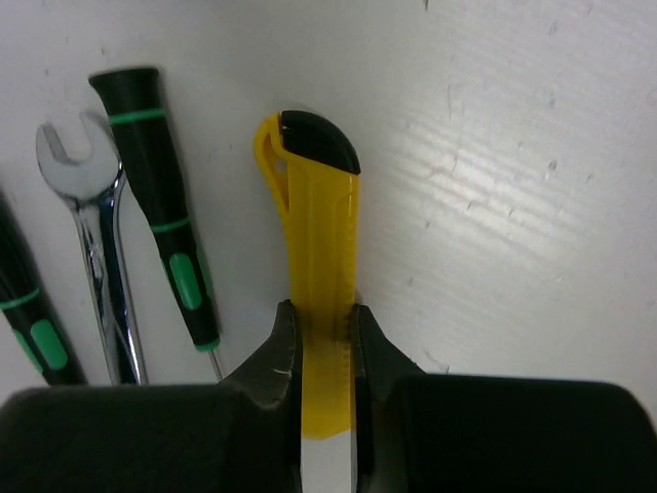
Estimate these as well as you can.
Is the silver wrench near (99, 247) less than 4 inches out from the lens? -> no
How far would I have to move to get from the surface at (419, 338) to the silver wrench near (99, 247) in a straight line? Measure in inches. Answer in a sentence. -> Taking depth into account, the surface at (419, 338) and the silver wrench near (99, 247) are 4.9 inches apart.
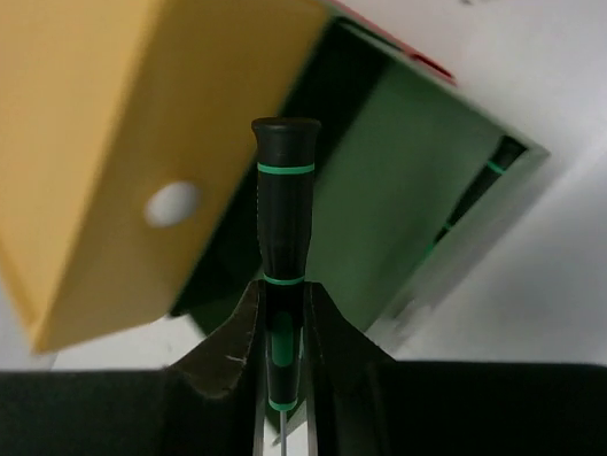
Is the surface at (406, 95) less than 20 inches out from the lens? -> yes
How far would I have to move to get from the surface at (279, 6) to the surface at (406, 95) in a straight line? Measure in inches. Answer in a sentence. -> Taking depth into account, the surface at (279, 6) and the surface at (406, 95) are 5.9 inches apart.
